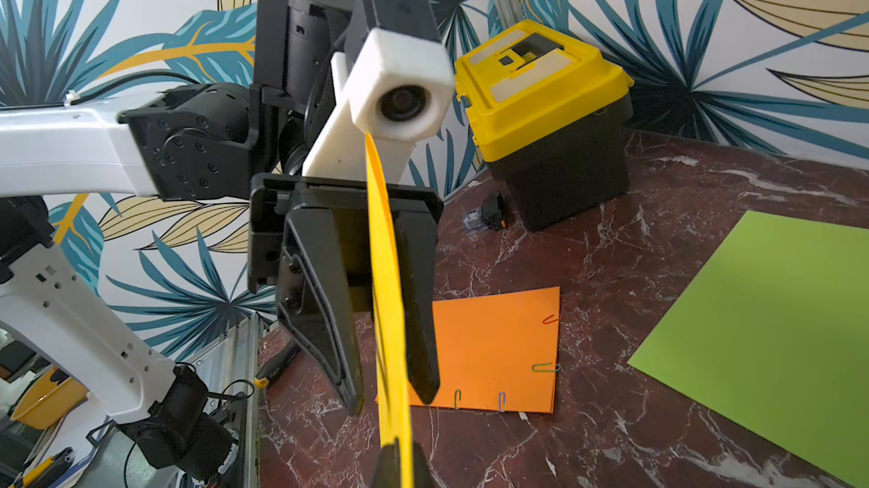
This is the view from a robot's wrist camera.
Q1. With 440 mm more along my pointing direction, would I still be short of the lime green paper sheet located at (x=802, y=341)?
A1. no

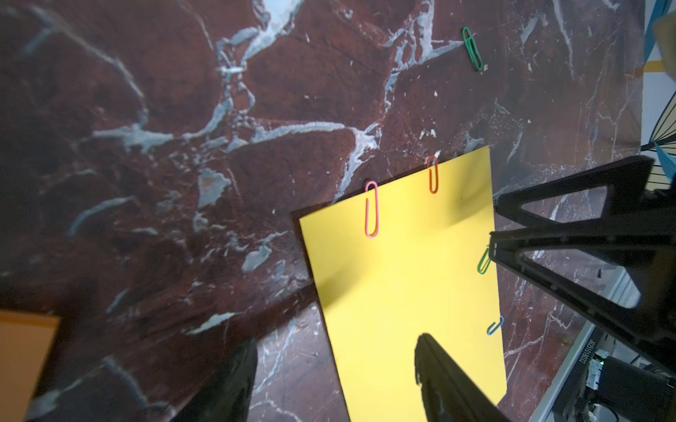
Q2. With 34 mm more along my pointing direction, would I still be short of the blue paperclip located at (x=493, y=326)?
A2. yes

